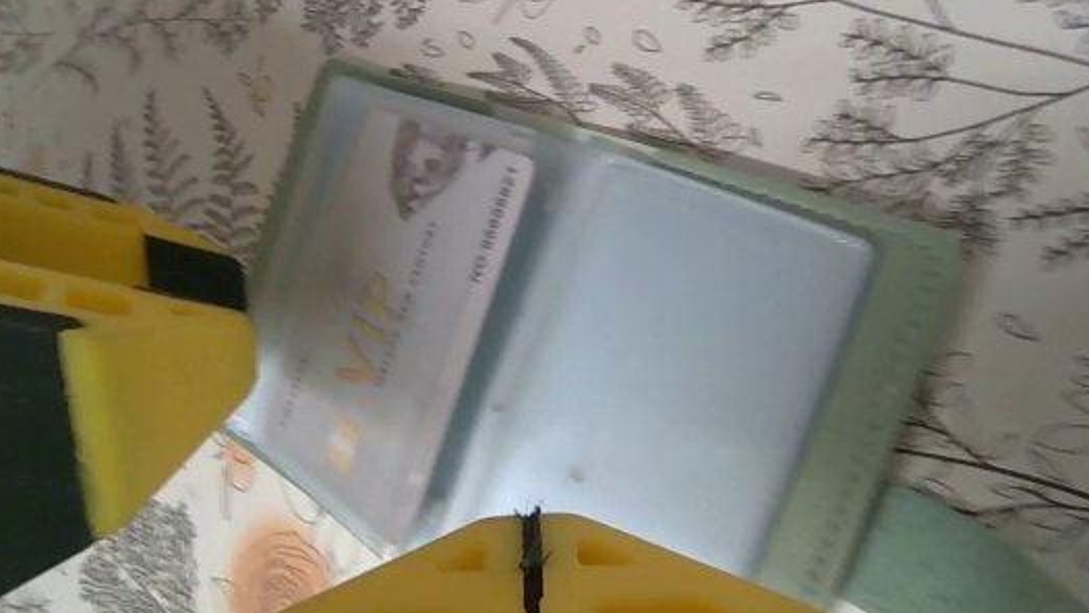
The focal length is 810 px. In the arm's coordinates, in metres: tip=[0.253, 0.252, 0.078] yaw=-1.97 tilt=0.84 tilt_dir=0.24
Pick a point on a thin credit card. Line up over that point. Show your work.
Thin credit card: pixel (388, 303)
Spot straight below the gripper: (715, 503)
Offset right in the image ≈ -0.073 m
Offset up in the image ≈ 0.042 m
Image right, in the arm's axes = (cos(yaw), sin(yaw)) = (cos(-1.97), sin(-1.97)) = (-0.389, -0.921)
Image up, in the arm's axes = (-sin(yaw), cos(yaw)) = (0.921, -0.389)
Move = offset right * image right + offset up * image up = -0.073 * (-0.389, -0.921) + 0.042 * (0.921, -0.389) = (0.067, 0.051) m
Target = tip + move = (0.253, 0.252) + (0.067, 0.051) = (0.320, 0.303) m
Distance to move = sqrt(0.067^2 + 0.051^2) = 0.084 m
Lined up already (within 0.02 m)? 0.084 >= 0.02, so no
